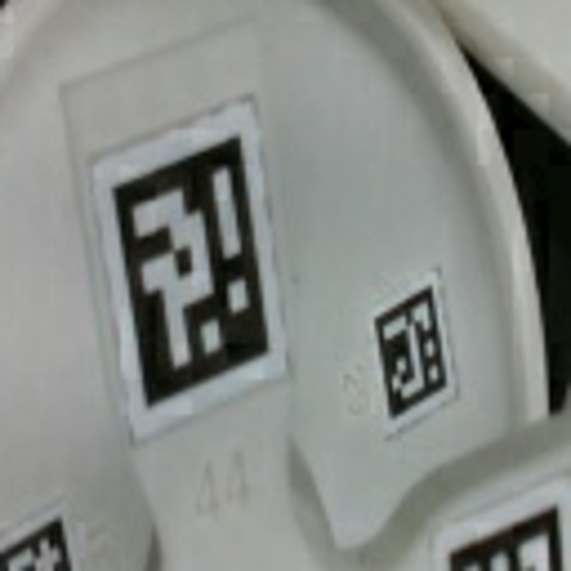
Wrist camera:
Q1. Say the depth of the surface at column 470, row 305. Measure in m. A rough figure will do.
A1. 0.23 metres

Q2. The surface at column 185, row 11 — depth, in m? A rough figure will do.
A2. 0.22 metres

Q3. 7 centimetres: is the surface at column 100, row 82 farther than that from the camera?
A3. Yes

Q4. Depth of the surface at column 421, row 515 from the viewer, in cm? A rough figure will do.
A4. 12 centimetres

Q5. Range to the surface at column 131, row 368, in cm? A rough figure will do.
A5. 11 centimetres

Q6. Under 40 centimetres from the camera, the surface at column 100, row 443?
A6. Yes

